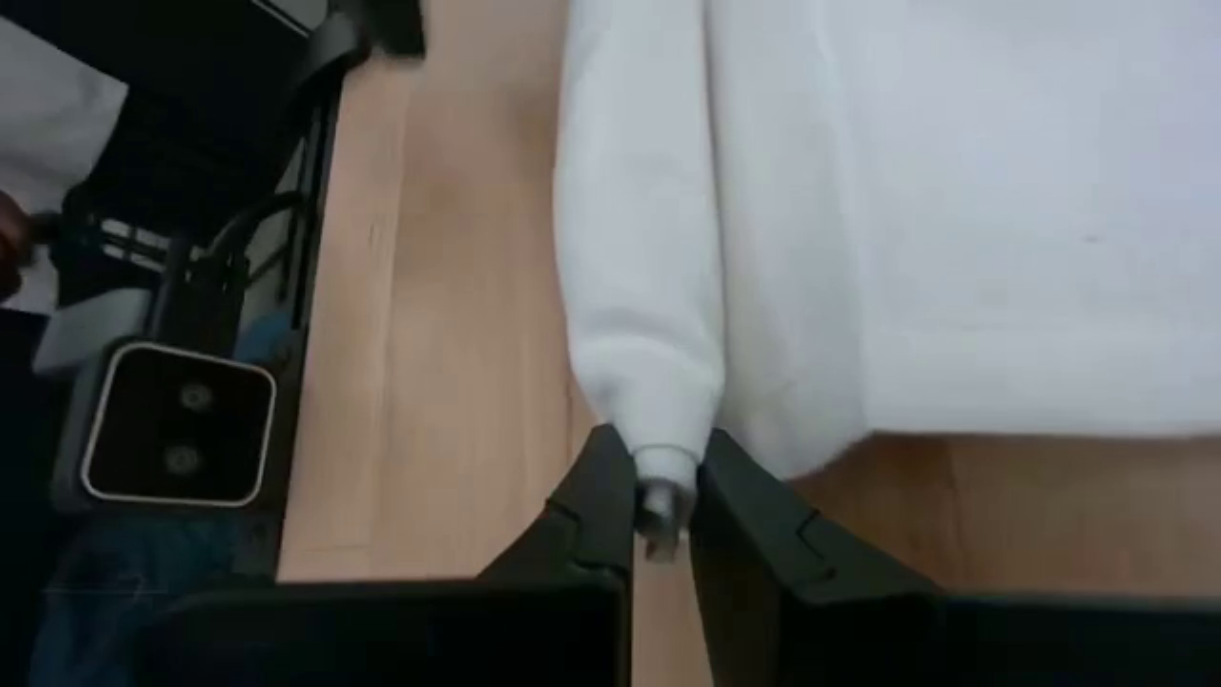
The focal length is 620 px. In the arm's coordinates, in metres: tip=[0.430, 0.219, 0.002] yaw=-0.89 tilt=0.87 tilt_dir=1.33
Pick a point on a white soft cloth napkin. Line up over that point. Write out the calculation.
White soft cloth napkin: at (960, 231)
Where the gripper would land: (695, 455)
Error right in the image ≈ 0.049 m
Error up in the image ≈ 0.031 m
Image right, in the arm's axes = (cos(yaw), sin(yaw)) = (cos(-0.89), sin(-0.89)) = (0.629, -0.777)
Image up, in the arm's axes = (-sin(yaw), cos(yaw)) = (0.777, 0.629)
Move = error right × image right + error up × image up = 0.049 × (0.629, -0.777) + 0.031 × (0.777, 0.629) = (0.055, -0.019) m
New position = tip + move = (0.430, 0.219) + (0.055, -0.019) = (0.485, 0.200) m
Length of the move = √(0.055² + (-0.019)²) = 0.058 m
Lined up before moving (within 0.02 m)? 0.058 ≥ 0.02, so no
